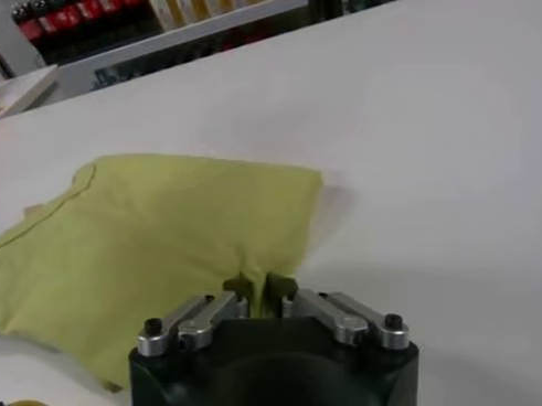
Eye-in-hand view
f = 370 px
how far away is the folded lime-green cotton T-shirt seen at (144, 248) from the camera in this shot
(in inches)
about 10.9 inches

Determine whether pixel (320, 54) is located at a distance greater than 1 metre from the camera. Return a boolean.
false

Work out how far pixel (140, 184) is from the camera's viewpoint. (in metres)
about 0.338 metres

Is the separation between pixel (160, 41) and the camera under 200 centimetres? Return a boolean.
true

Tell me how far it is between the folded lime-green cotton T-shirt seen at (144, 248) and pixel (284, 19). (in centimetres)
about 108.9 centimetres

